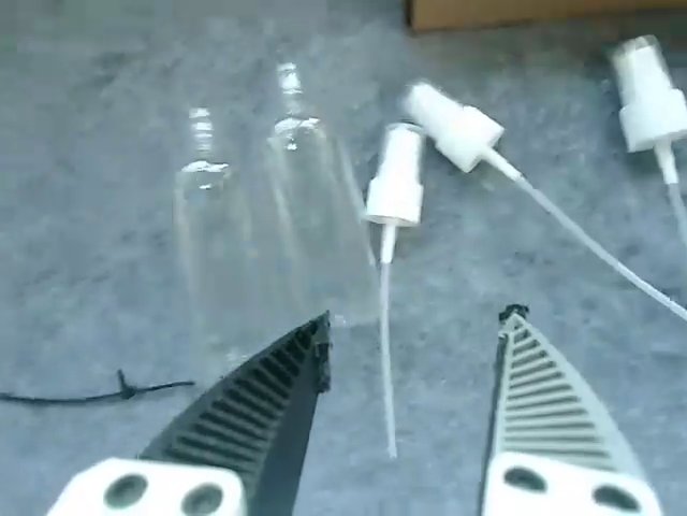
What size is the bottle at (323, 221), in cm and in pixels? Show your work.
Physical span ≈ 12.6 cm
Edge pixels: (288, 63), (346, 325)
Apparent span = √((346 - 288)² + (325 - 63)²) = 268 px
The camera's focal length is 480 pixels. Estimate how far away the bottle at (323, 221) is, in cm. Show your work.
Depth = focal length × physical span / apparent span = 480 × 12.6 / 268 = 22.6 cm
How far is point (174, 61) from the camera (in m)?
0.240
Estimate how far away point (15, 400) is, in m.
0.244
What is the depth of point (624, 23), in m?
0.204
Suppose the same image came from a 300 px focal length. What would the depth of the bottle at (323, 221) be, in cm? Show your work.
Depth = focal length × physical span / apparent span = 300 × 12.6 / 268 = 14.1 cm
